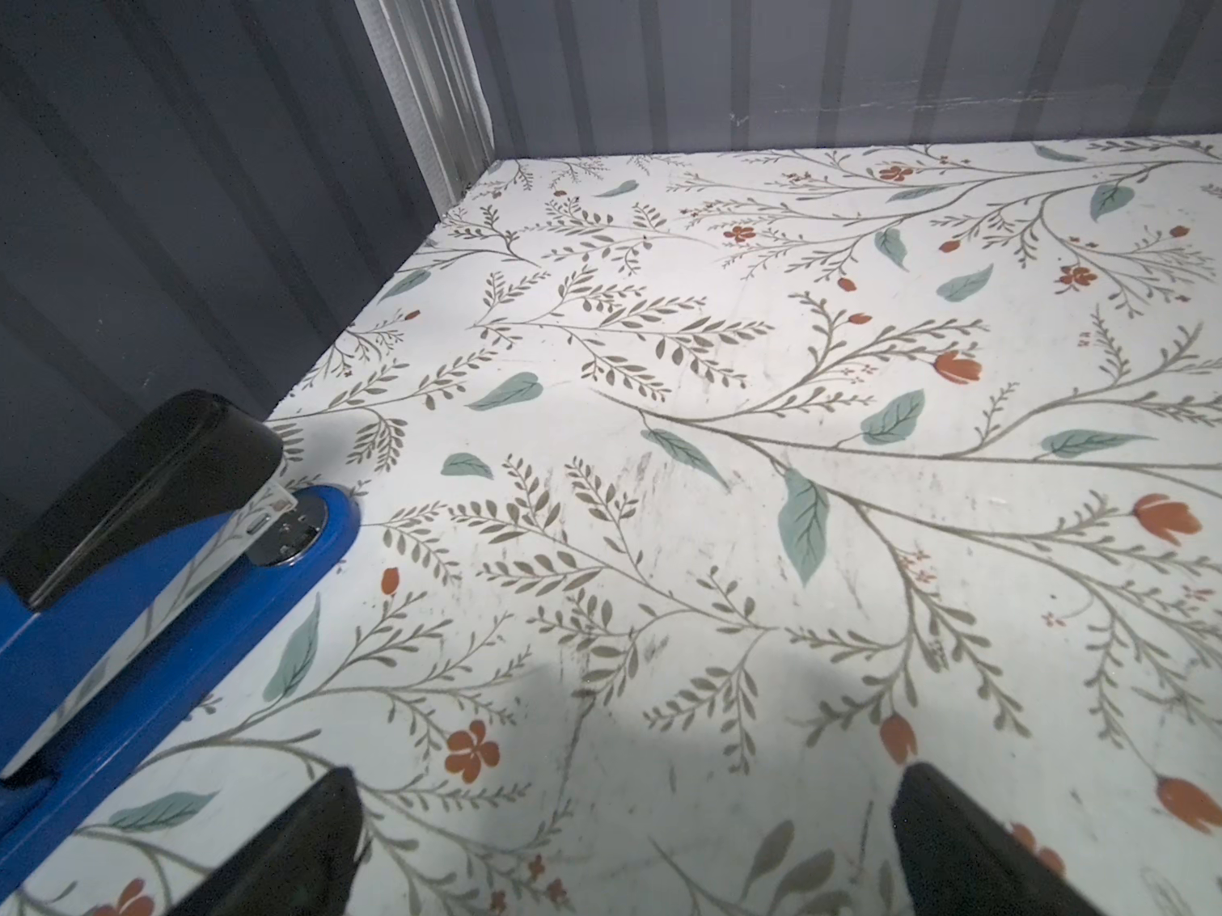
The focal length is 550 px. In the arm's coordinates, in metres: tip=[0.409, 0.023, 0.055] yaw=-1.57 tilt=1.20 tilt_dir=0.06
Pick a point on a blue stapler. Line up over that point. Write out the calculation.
Blue stapler: at (102, 588)
Where the gripper would land: (651, 851)
Gap right in the image ~ -0.135 m
Gap up in the image ~ 0.052 m
Image right, in the arm's axes = (cos(yaw), sin(yaw)) = (cos(-1.57), sin(-1.57)) = (0.001, -1.000)
Image up, in the arm's axes = (-sin(yaw), cos(yaw)) = (1.000, 0.001)
Move = gap right * image right + gap up * image up = -0.135 * (0.001, -1.000) + 0.052 * (1.000, 0.001) = (0.052, 0.135) m
New position = tip + move = (0.409, 0.023) + (0.052, 0.135) = (0.461, 0.158) m
Distance to move = sqrt(0.052**2 + 0.135**2) = 0.145 m
Lined up before moving (within 0.02 m)? 0.145 >= 0.02, so no
